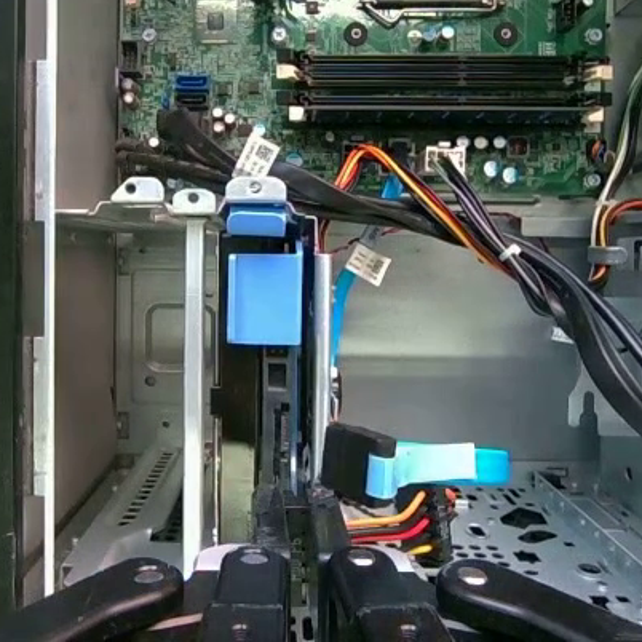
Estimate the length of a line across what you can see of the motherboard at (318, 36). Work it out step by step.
Actual span: about 24.2 cm
Opposite edges: (122, 36), (606, 36)
Span in the image = 606 - 122 = 484 px
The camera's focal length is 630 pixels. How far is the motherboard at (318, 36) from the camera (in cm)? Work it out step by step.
Distance = focal length * actual span / span in the image = 630 * 24.2 / 484 = 31.5 cm
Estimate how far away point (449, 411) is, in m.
0.334
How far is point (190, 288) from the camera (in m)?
0.185
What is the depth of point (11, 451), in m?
0.168
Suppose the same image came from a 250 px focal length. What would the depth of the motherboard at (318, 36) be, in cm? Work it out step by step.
Distance = focal length * actual span / span in the image = 250 * 24.2 / 484 = 12.5 cm
